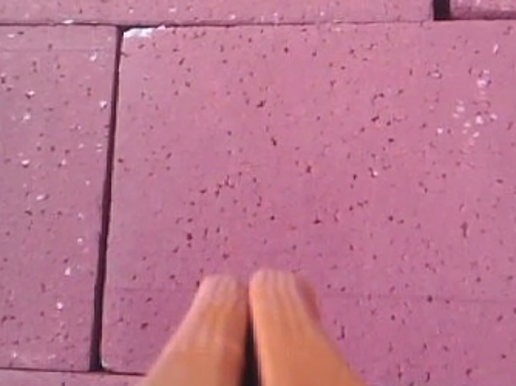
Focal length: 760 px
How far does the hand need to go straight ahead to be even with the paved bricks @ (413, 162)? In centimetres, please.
12.7
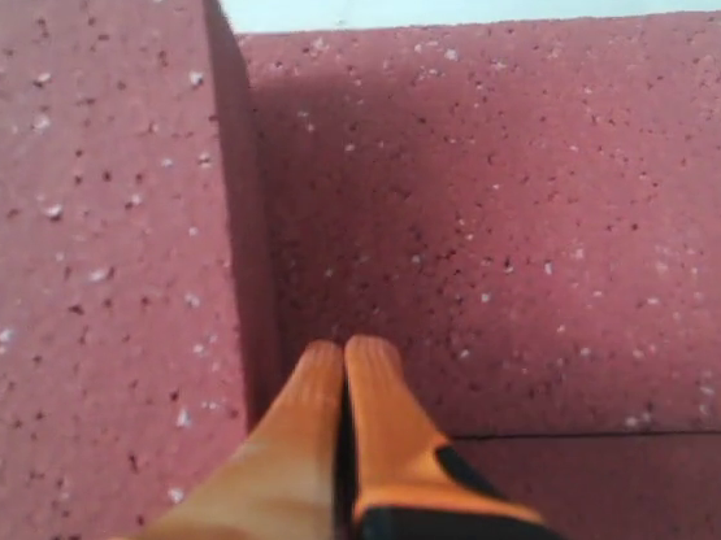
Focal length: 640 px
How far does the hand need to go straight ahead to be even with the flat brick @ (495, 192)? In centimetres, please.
5.7
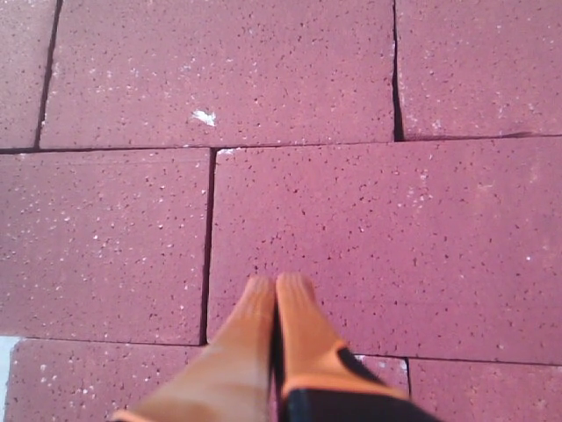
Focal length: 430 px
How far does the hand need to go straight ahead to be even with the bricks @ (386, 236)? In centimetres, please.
11.7
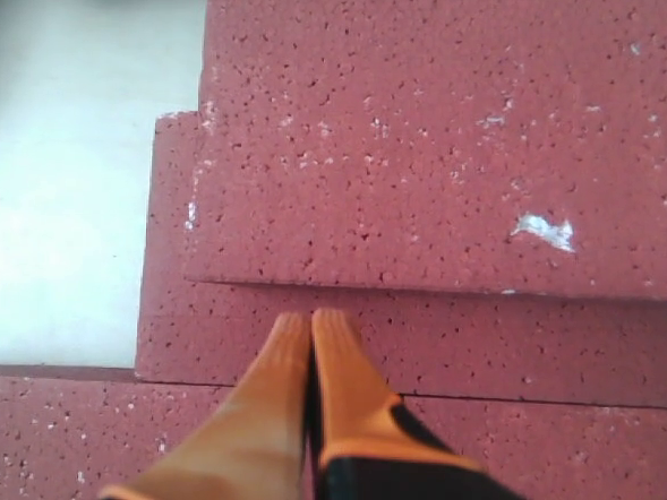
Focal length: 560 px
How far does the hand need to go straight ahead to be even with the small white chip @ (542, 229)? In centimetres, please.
5.7
